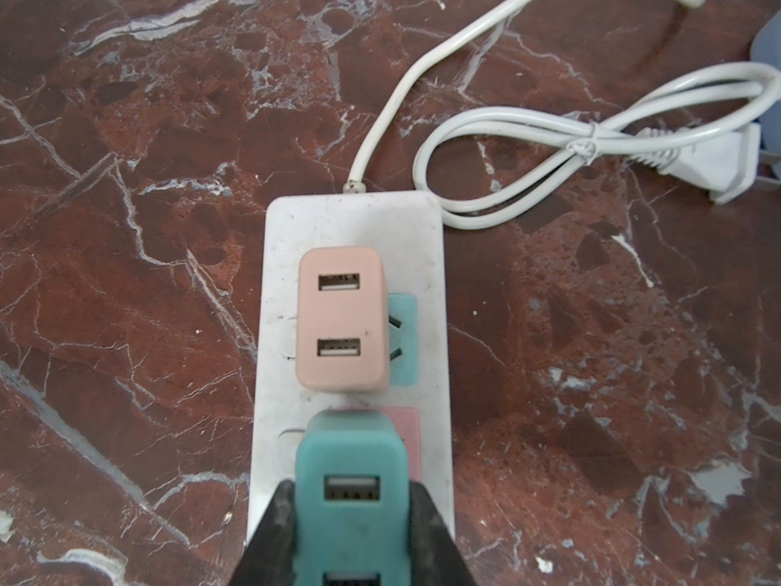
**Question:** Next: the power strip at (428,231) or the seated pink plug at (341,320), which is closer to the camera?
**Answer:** The seated pink plug is in front.

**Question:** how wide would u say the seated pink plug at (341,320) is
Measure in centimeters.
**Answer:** Just about 2.6 centimeters.

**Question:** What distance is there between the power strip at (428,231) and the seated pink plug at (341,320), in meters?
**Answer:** I'd say 0.068 meters.

